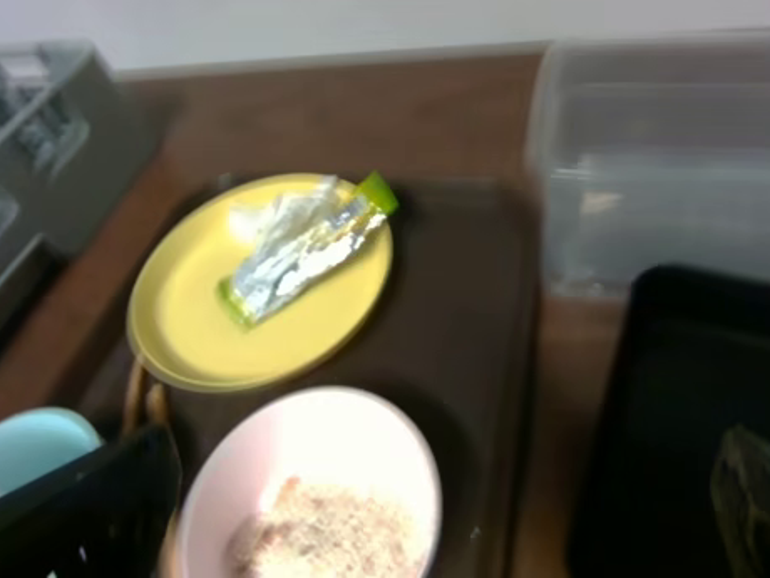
teleop check: sideways distance from claw to the plate at 206,354? (in inches)
left: 6.1 inches
What's the approach-axis offset to the white bowl at 330,434 from the fingertips? (in inches)
roughly 6.0 inches
How far apart are the jaw tips and the small yellow-green printed snack wrapper? (in inches)
roughly 11.5 inches
On which side, left or right, of the fingers is the white bowl at 330,434?
left
